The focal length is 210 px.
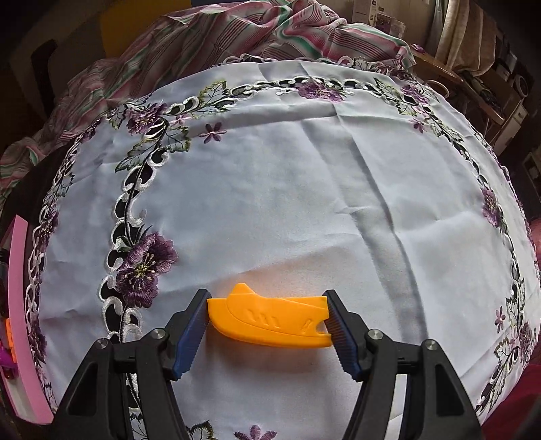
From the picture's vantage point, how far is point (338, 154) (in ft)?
0.57

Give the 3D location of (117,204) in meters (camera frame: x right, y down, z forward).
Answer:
(-0.143, -0.031, 0.162)

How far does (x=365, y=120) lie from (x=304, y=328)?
0.741ft

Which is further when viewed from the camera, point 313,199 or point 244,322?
point 313,199

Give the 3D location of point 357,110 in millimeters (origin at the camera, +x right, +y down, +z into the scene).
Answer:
(112, -153, 201)

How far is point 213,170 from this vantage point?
171 mm

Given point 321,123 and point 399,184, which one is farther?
point 321,123

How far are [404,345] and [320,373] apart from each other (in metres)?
0.06

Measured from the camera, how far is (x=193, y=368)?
0.11 m

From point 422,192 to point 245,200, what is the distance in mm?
168

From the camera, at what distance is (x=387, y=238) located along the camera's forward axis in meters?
0.14

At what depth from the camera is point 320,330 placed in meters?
0.10

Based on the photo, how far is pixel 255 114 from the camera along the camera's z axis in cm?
19.6

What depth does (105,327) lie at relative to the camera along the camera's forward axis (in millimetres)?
117

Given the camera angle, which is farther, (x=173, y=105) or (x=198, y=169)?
(x=173, y=105)

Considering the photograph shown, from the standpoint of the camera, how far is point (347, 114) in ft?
0.65

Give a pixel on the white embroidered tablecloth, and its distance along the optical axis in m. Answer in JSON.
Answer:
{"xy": [270, 190], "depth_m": 0.161}

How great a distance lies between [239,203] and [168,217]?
0.06m
